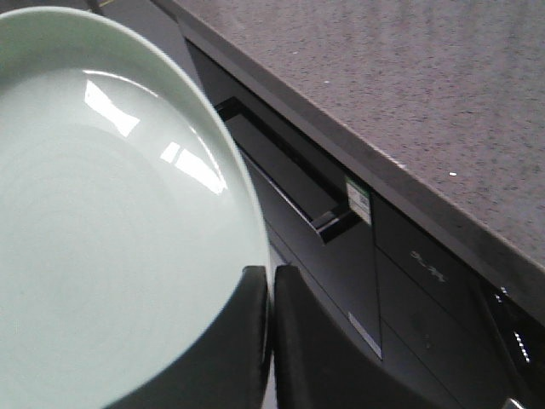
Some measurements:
* **camera-nearest of the point at (519, 262) and the plate at (111, 238):** the plate at (111, 238)
* **camera-nearest of the point at (17, 275) and the point at (521, 118):** the point at (17, 275)
* **camera-nearest of the point at (315, 312) and the point at (135, 79):** the point at (315, 312)
* **camera-nearest of the point at (155, 169) and the point at (467, 155):** the point at (155, 169)
* **dist the plate at (111, 238) to the point at (521, 118):** 0.334 m
* **distance between the point at (315, 312) and the point at (135, 79):** 0.123 m
